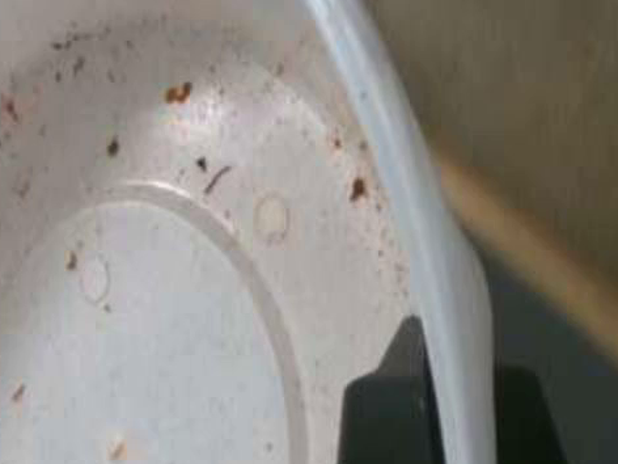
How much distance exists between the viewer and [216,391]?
0.556 ft

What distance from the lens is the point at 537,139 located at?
0.696m

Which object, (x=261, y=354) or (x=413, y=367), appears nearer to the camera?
(x=413, y=367)

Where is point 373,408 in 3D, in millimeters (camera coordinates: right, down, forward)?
(11, 22, 106)

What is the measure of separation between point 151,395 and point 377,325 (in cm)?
6.4

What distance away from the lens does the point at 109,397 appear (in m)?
0.180

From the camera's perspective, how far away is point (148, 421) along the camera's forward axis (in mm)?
175

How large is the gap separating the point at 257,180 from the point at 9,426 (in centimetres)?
9.1

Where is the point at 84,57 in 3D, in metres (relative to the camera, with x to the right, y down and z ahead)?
(-0.059, -0.035, 0.183)

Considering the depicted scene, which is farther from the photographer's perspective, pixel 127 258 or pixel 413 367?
pixel 127 258

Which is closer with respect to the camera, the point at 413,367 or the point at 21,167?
the point at 413,367

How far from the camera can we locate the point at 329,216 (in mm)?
163

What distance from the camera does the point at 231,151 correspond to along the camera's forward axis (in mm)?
173

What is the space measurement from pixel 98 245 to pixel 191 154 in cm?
3.4

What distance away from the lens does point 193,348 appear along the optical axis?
17.3 cm

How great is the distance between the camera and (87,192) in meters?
0.187

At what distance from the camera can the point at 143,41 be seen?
177 millimetres

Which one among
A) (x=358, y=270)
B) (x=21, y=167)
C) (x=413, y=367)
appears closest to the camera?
(x=413, y=367)

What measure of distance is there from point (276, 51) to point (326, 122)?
0.058 ft

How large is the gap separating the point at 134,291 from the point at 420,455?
0.106 meters

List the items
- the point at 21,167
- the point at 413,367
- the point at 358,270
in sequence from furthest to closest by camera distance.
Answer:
the point at 21,167 > the point at 358,270 > the point at 413,367

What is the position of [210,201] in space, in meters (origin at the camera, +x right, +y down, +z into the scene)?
(-0.026, -0.006, 0.175)

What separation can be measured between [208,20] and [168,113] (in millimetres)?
23
